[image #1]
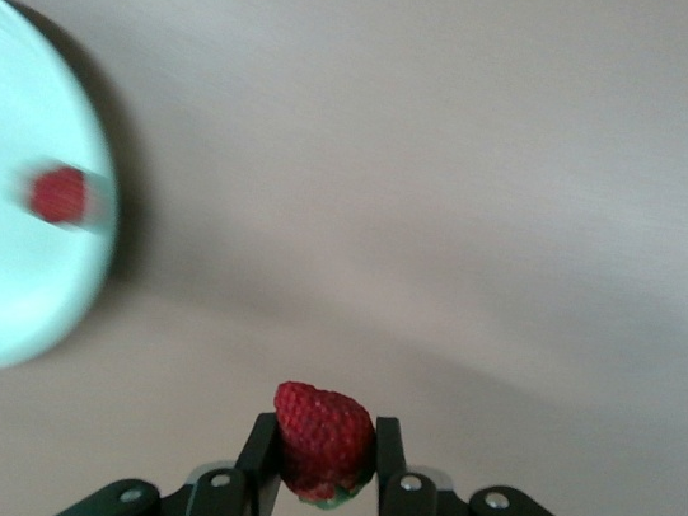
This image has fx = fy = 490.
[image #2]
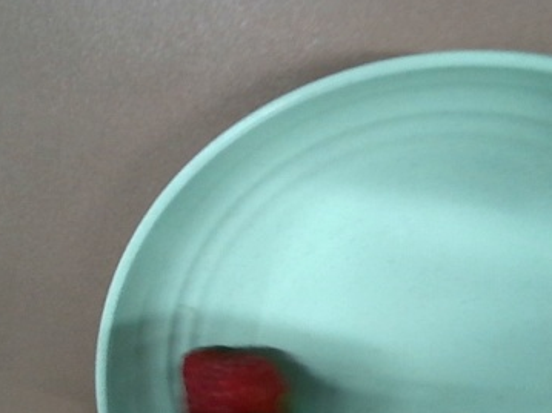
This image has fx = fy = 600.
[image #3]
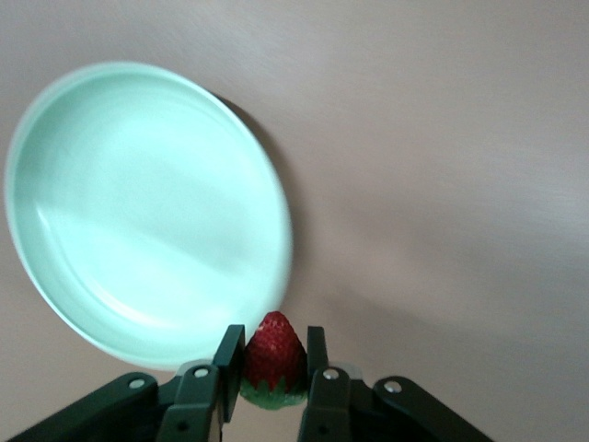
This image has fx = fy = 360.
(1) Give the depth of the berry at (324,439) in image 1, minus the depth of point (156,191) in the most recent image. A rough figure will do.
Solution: -11 cm
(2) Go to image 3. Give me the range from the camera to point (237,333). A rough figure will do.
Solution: Around 15 cm
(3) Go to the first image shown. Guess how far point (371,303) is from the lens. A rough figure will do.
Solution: Around 27 cm
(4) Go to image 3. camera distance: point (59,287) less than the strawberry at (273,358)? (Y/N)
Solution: N
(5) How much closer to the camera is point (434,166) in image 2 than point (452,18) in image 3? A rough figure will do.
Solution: 4 cm
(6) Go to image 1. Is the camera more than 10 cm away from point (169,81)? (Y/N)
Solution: Y
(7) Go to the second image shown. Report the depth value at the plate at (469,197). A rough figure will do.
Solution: Around 16 cm
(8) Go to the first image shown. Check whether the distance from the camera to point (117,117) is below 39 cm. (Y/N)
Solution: Y
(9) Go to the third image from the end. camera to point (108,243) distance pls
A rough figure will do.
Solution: Around 26 cm
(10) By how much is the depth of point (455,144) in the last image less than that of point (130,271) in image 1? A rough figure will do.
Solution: 7 cm
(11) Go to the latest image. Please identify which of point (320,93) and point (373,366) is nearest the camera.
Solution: Point (320,93)
